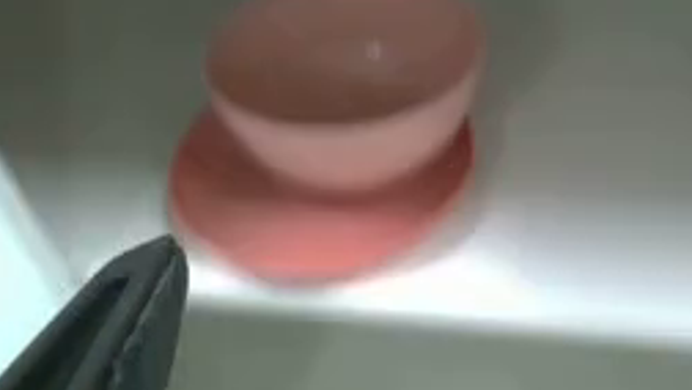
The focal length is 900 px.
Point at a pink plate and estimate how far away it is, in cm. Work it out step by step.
Position in the image: (295, 234)
Edges: (172, 192), (449, 207)
Span in the image = √((449 − 172)² + (207 − 192)²) = 277 px
Physical span ≈ 14.9 cm
Distance = focal length × physical span ÷ span in the image = 900 × 14.9 ÷ 277 = 48.4 cm
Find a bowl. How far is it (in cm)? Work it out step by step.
Position in the image: (344, 59)
Edges: (207, 81), (476, 81)
Span in the image = 476 − 207 = 269 px
Physical span ≈ 13.6 cm
Distance = focal length × physical span ÷ span in the image = 900 × 13.6 ÷ 269 = 45.5 cm
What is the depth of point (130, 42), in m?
0.56
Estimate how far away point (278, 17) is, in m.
0.48
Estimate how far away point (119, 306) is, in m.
0.11
